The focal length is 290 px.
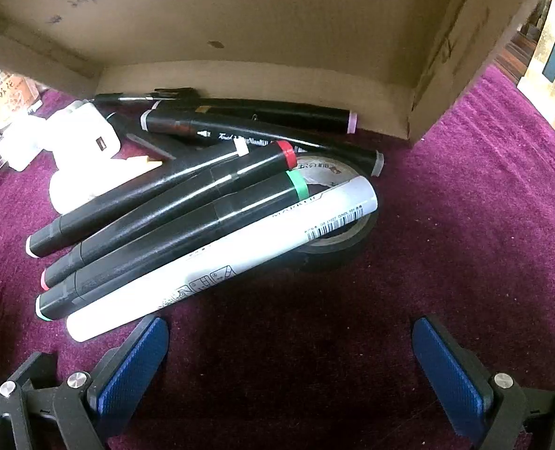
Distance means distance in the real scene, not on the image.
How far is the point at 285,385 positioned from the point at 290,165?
3.47 inches

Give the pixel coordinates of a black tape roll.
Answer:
(342, 229)

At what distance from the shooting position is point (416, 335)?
99 millimetres

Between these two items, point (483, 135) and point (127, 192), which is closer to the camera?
point (127, 192)

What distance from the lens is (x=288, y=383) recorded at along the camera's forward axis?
0.10 meters

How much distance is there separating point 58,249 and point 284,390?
139 millimetres

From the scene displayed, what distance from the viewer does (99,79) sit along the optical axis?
19.9 cm

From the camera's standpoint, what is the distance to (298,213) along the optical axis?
0.334ft

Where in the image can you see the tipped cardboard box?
[239, 4]

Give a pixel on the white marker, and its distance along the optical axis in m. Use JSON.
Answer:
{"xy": [239, 253], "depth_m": 0.100}

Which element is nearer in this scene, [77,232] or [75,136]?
[77,232]

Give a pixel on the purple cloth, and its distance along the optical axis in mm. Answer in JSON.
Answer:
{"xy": [474, 248], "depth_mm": 126}

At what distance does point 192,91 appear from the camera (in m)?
0.19

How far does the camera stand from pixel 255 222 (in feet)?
0.34

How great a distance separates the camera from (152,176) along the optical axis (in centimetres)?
12.5

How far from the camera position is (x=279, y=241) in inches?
3.96

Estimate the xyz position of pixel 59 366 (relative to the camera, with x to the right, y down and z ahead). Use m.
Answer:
(-0.107, 0.067, 0.098)

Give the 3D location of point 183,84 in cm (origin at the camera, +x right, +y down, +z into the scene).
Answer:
(-7.1, -10.5, 19.0)

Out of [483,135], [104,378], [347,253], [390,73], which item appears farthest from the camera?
[483,135]

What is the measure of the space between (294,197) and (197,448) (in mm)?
105

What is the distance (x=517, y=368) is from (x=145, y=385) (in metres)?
0.16
